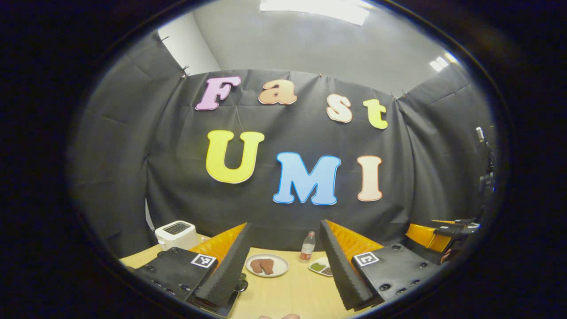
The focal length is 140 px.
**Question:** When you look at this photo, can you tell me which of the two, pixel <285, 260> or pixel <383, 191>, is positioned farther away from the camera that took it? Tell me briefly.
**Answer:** That's pixel <383, 191>.

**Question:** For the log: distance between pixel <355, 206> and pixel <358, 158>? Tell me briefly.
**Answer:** Close to 33.2cm.

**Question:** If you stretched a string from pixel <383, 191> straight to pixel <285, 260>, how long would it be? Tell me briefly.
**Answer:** I get 76.5cm.

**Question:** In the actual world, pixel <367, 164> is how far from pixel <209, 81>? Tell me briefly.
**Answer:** Around 142.1cm, point to point.

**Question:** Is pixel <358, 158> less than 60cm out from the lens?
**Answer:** no

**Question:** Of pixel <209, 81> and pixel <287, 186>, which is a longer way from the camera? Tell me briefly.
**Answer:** pixel <209, 81>

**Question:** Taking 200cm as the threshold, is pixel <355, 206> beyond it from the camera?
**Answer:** no

